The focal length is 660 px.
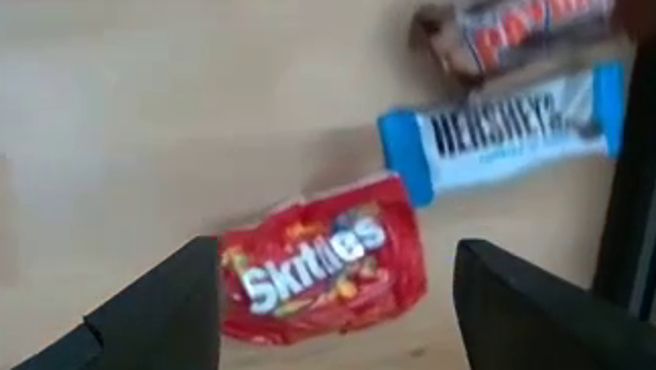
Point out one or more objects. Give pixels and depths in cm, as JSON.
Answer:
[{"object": "brown bar", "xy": [537, 5], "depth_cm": 21.4}, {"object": "red packet", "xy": [319, 269], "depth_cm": 22.0}, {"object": "blue bar", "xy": [502, 129], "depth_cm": 23.4}]

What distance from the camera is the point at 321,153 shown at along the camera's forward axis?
8.90 inches

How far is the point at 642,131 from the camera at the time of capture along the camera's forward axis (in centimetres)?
26.3

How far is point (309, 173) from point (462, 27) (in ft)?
0.226

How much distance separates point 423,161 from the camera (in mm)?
229

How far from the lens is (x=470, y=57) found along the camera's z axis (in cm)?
21.1

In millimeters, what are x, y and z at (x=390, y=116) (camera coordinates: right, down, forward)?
(21, -24, 228)

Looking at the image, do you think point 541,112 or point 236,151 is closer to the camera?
point 236,151

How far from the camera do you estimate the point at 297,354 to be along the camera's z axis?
0.253 m

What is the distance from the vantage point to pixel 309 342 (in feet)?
0.830

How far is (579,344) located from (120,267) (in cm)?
17.2

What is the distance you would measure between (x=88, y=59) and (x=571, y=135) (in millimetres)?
167

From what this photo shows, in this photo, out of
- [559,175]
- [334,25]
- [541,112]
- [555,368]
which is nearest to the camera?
[555,368]

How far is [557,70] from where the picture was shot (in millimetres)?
227

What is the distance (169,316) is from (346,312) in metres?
0.155

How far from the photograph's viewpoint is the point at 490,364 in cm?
9.5

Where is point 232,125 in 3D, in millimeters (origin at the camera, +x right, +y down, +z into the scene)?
(-31, -19, 211)
